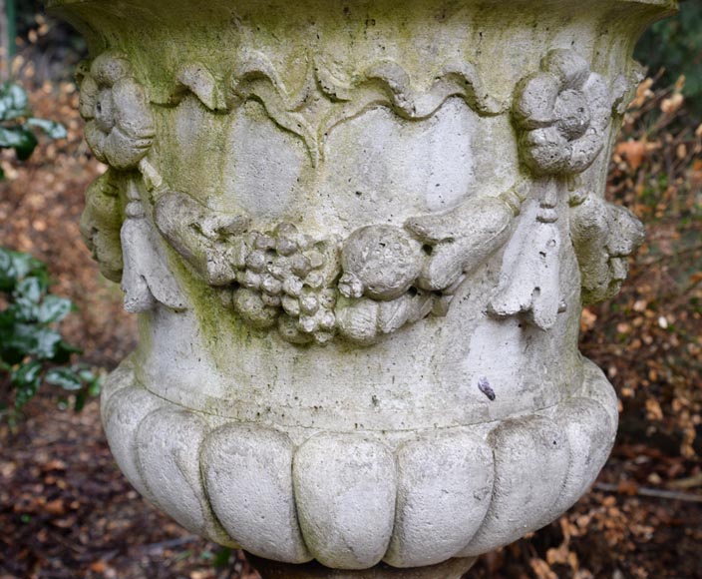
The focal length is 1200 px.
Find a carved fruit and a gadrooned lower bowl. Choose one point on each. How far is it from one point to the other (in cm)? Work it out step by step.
Carved fruit: pixel (382, 261), depth: about 85.7 cm
Gadrooned lower bowl: pixel (361, 479), depth: about 88.3 cm
Offset in the image plane: about 16.1 cm
Depth offset = 88.3 - 85.7 = 2.6 cm
Total distance = sqrt(offset in the image plane^2 + depth offset^2) = sqrt(16.1^2 + 2.6^2) = 16.3 cm
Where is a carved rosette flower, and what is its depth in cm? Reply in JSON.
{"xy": [561, 115], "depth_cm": 88.4}
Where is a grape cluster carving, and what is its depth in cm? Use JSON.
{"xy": [286, 283], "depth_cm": 87.4}
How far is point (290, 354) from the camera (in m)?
0.92
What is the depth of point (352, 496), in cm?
88.4
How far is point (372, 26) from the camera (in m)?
0.85
